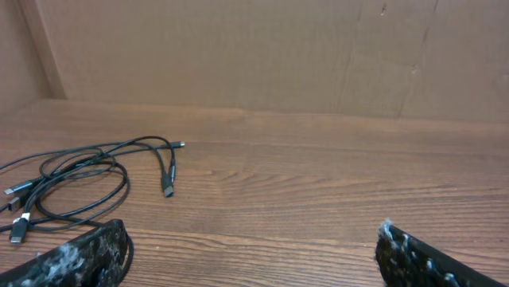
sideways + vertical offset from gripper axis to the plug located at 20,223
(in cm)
left by 26.2 / down by 13.3

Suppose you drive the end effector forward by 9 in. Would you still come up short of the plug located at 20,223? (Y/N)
N.

